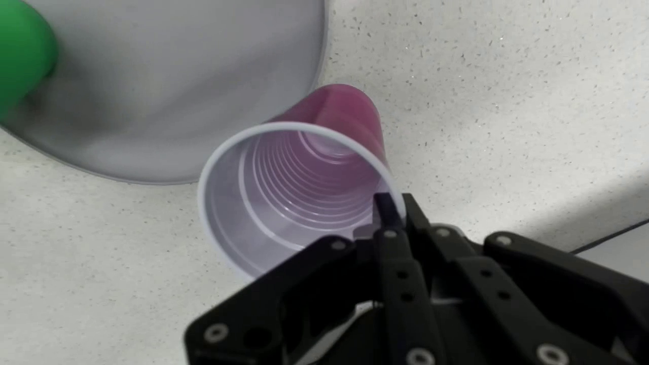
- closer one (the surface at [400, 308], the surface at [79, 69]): the surface at [400, 308]
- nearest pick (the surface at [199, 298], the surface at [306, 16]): the surface at [306, 16]
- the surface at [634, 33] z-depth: 30 cm
